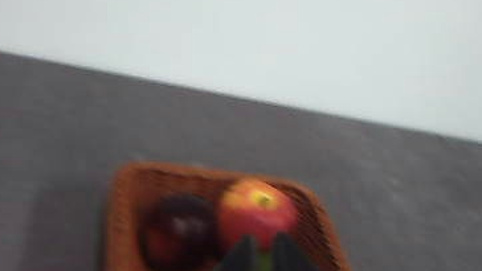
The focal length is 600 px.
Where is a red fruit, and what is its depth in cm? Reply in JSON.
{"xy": [257, 209], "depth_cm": 50.1}
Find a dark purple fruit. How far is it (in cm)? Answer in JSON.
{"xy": [178, 233], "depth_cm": 47.7}
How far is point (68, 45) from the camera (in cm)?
77.6
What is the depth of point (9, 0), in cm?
73.3
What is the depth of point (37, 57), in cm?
78.0
